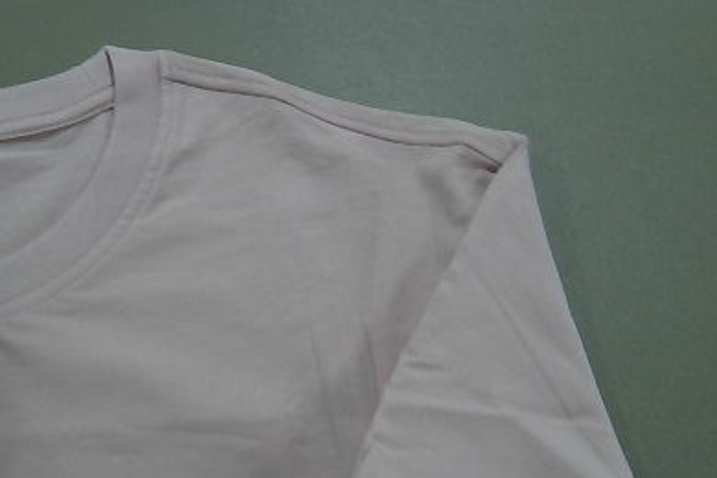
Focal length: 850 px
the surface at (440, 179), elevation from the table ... 0 mm
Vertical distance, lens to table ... 240 mm
